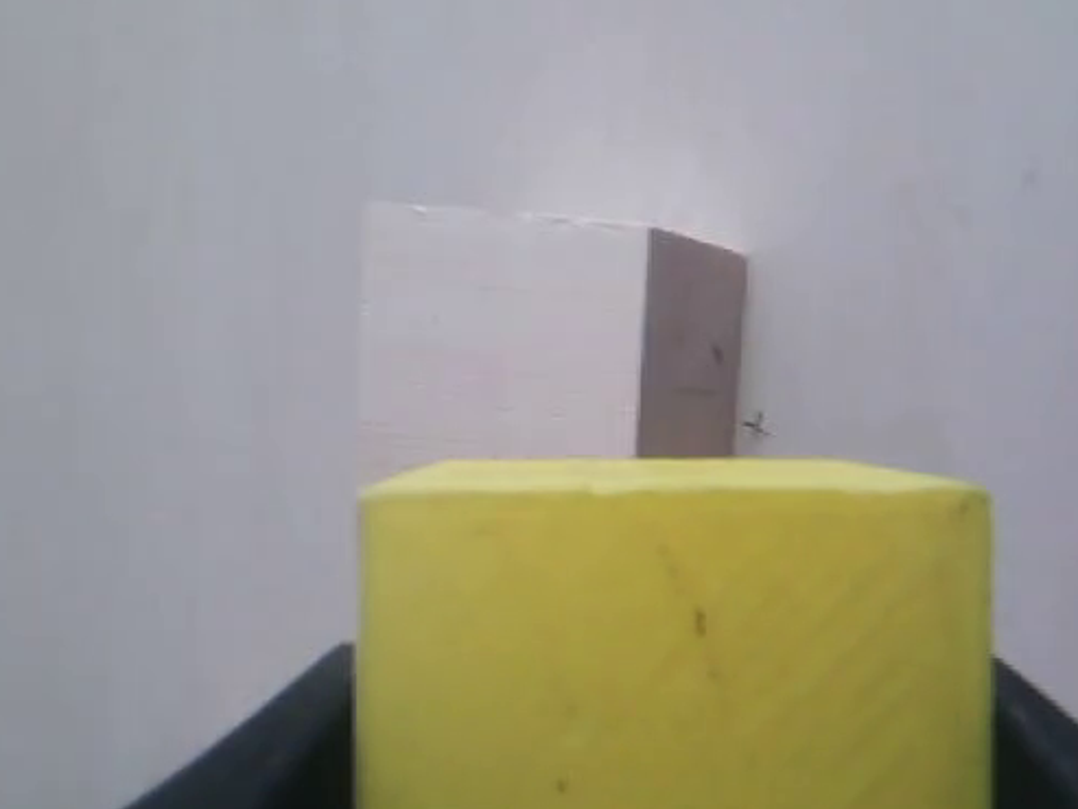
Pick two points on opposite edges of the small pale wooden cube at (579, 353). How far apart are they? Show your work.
Actual span: about 10.7 cm
Edge pixels: (362, 342), (738, 362)
Apparent span = sqrt((738 - 362)^2 + (362 - 342)^2) = 377 px
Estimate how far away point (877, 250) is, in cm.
30.8
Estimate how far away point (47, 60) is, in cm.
41.6
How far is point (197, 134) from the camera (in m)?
0.392
